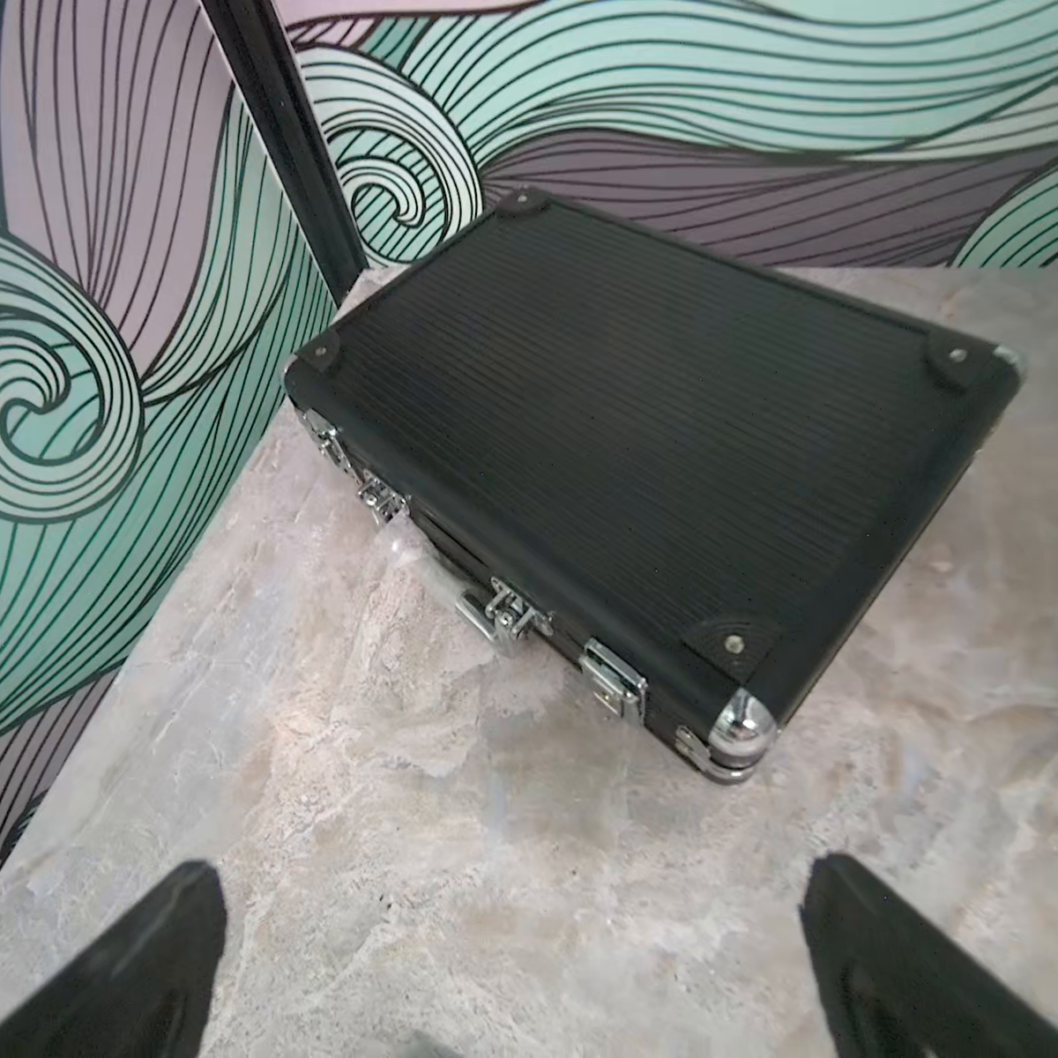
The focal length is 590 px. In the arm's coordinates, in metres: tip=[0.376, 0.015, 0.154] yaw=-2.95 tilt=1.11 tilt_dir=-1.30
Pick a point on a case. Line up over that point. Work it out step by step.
Case: at (674, 443)
Where the gripper would land: (583, 949)
Offset right in the picture ≈ 0.056 m
Offset up in the picture ≈ 0.163 m
Picture right, in the arm's axes = (cos(yaw), sin(yaw)) = (cos(-2.95), sin(-2.95)) = (-0.982, -0.190)
Picture up, in the arm's axes = (-sin(yaw), cos(yaw)) = (0.190, -0.982)
Move = offset right × picture right + offset up × picture up = 0.056 × (-0.982, -0.190) + 0.163 × (0.190, -0.982) = (-0.024, -0.171) m
New position = tip + move = (0.376, 0.015) + (-0.024, -0.171) = (0.352, -0.156) m
Length of the move = √((-0.024)² + (-0.171)²) = 0.173 m
Lined up before moving (within 0.02 m)? 0.173 ≥ 0.02, so no
